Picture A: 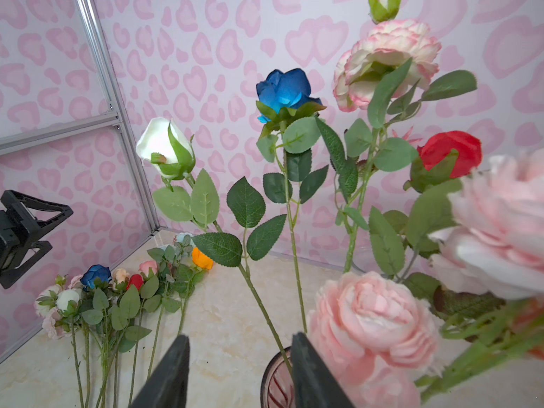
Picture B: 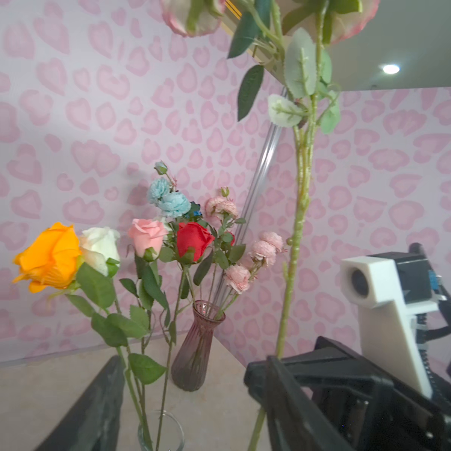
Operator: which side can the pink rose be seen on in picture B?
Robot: Left
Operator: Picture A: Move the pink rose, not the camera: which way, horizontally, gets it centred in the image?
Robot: Left
